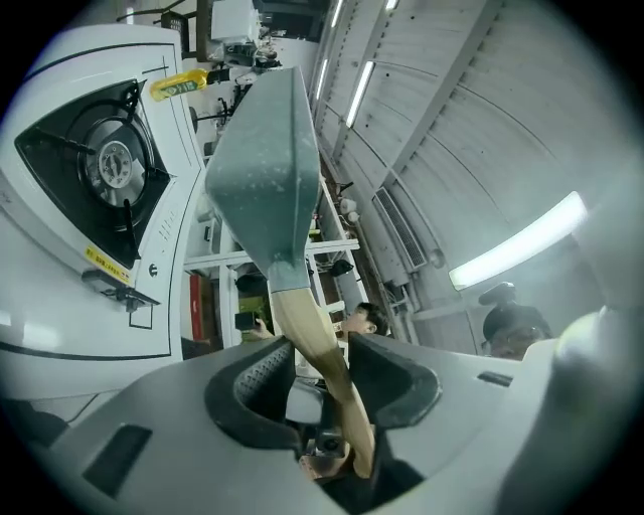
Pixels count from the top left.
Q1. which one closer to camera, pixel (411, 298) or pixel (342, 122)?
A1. Pixel (411, 298).

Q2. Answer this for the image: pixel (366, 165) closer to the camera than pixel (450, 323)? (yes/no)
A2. No.

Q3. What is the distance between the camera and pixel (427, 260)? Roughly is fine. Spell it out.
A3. Six feet.

